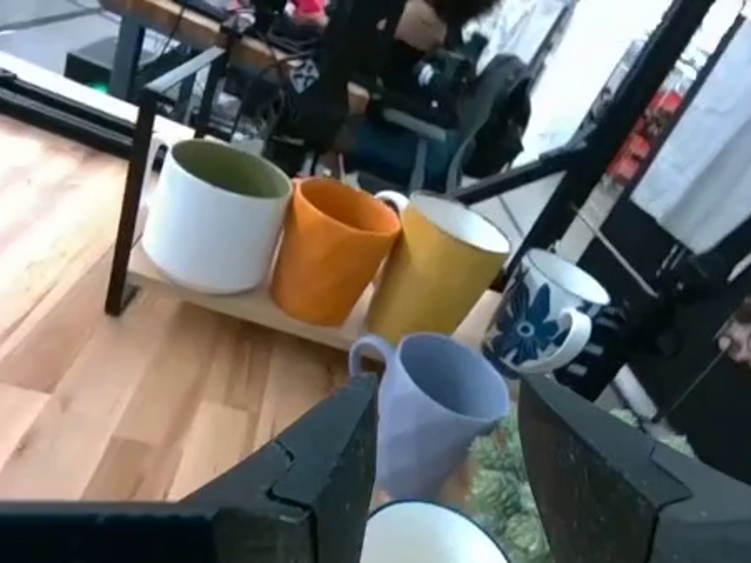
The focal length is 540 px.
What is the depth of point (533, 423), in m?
0.10
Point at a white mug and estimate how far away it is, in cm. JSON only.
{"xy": [223, 194], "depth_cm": 37.1}
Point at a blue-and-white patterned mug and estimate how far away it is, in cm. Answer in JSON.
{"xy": [538, 333], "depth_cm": 47.9}
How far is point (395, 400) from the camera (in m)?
0.36
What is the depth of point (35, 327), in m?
0.38
